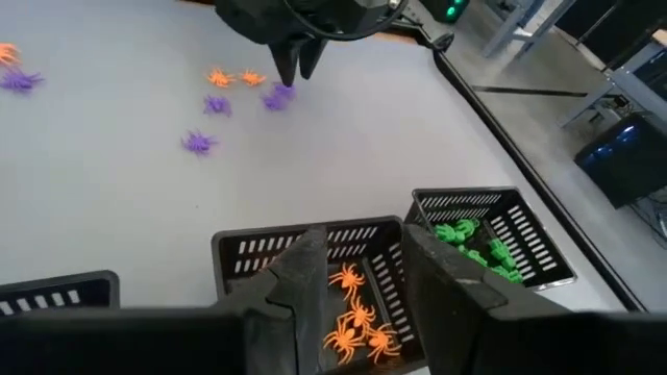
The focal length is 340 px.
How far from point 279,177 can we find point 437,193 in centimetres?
15.5

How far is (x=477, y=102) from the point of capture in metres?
0.562

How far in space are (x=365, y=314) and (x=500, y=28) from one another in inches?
142.63

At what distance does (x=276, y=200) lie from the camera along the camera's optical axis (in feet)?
1.060

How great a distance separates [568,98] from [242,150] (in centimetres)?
396.6

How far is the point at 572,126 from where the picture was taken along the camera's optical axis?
2990mm

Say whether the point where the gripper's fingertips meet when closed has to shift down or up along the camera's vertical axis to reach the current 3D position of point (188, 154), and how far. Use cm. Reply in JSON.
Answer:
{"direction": "up", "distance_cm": 5.1}

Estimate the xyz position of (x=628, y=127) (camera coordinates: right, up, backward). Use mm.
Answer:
(2095, 435, -2387)

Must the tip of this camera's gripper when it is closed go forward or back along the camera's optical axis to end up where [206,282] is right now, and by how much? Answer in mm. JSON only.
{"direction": "forward", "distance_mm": 148}

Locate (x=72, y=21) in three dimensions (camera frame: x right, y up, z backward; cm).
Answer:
(-27.7, 17.8, -35.8)

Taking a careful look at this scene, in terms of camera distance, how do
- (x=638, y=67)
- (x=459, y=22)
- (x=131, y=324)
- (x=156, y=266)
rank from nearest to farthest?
(x=131, y=324) → (x=156, y=266) → (x=638, y=67) → (x=459, y=22)

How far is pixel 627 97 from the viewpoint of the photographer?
249.9 centimetres

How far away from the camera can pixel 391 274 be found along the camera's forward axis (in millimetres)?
293

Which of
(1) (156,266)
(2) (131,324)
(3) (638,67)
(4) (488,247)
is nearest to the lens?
(2) (131,324)

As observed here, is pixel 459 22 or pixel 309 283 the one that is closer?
pixel 309 283

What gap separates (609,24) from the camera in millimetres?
3950

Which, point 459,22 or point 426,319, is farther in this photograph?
point 459,22

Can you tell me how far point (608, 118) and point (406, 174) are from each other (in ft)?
10.685

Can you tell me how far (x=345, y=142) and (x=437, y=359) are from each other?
1.114 ft

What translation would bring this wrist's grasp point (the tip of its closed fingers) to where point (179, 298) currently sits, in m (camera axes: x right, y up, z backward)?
(-0.121, -0.060, -0.135)

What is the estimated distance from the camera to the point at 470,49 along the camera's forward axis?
10.329 feet

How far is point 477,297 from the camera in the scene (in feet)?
0.209

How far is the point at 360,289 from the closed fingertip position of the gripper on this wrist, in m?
0.199

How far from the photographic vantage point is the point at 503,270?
35.6cm

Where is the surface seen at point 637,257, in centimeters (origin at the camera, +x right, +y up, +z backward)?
(193.4, -43.7, -214.4)

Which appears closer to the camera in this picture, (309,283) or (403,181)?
(309,283)

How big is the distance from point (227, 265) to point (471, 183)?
1.101 feet
